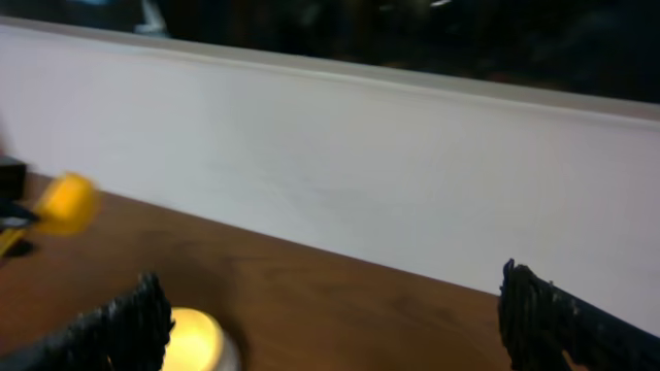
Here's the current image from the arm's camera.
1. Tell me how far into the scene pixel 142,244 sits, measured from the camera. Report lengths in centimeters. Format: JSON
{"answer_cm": 69.7}
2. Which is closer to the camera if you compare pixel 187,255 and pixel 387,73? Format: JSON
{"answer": "pixel 387,73"}
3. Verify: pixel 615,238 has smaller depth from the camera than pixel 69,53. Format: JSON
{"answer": true}
